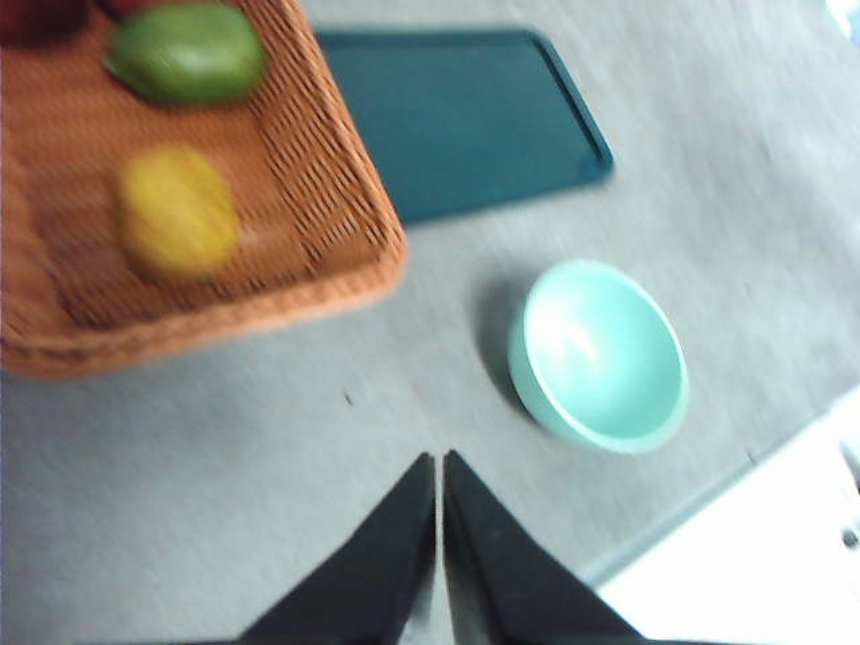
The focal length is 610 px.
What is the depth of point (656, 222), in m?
0.530
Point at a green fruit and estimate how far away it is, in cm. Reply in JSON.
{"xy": [186, 55], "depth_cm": 32.3}
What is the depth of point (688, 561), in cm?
40.8
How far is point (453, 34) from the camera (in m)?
0.505
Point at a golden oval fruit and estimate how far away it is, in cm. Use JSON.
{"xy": [176, 210], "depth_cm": 28.7}
